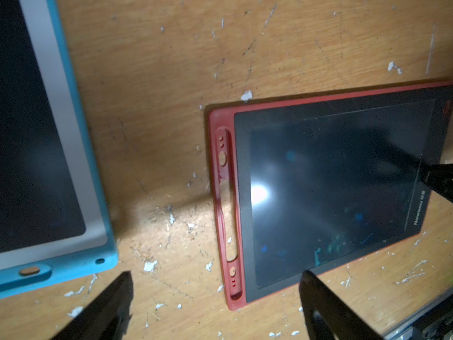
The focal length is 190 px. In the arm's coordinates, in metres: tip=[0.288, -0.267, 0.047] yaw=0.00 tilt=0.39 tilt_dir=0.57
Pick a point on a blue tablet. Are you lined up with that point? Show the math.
Blue tablet: at (7, 146)
Going straight down, the gripper lands at: (193, 238)
Error right in the image ≈ -0.084 m
Error up in the image ≈ 0.061 m
Image right, in the arm's axes = (cos(yaw), sin(yaw)) = (cos(0.00), sin(0.00)) = (1.000, 0.000)
Image up, in the arm's axes = (-sin(yaw), cos(yaw)) = (0.000, 1.000)
Move = error right × image right + error up × image up = -0.084 × (1.000, 0.000) + 0.061 × (0.000, 1.000) = (-0.084, 0.061) m
New position = tip + move = (0.288, -0.267) + (-0.084, 0.061) = (0.204, -0.206) m
Distance to move = √((-0.084)² + 0.061²) = 0.104 m
Lined up (within 0.02 m)? 0.104 ≥ 0.02, so no
